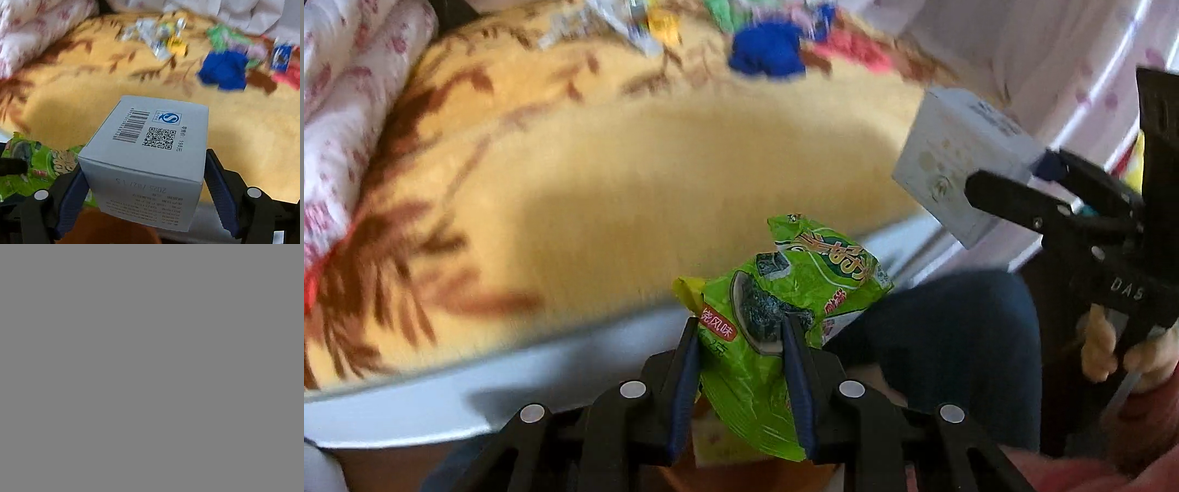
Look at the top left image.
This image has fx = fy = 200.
Operator: Which of these two is further from the camera: the snack bag seen at x=41, y=166, the blue cloth seen at x=225, y=71?
(a) the snack bag
(b) the blue cloth
Robot: (b)
Operator: am i right that the folded floral quilt seen at x=12, y=27 is further from camera than the pale grey carton seen at x=150, y=156
(a) Yes
(b) No
Robot: (a)
Operator: I'd like the distance from the camera to the surface at x=97, y=167.
(a) 0.39m
(b) 0.09m
(c) 0.15m
(d) 0.24m
Robot: (b)
Operator: Report the depth value at the blue packet seen at x=282, y=56.
(a) 0.20m
(b) 0.39m
Robot: (b)
Operator: Range to the surface at x=55, y=28?
(a) 0.52m
(b) 1.26m
(c) 0.81m
Robot: (a)
